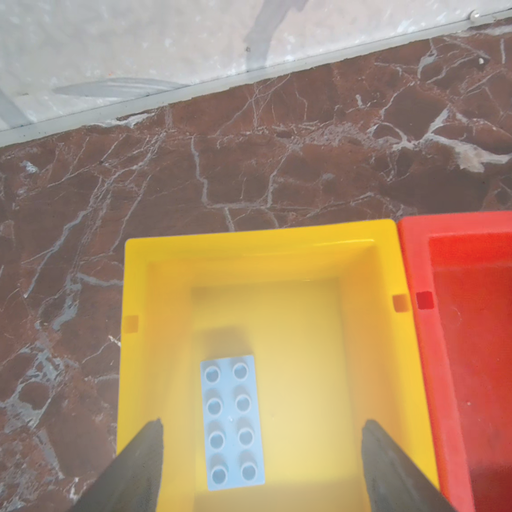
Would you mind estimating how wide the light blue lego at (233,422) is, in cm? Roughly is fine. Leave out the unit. 3
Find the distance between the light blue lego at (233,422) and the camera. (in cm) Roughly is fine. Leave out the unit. 17
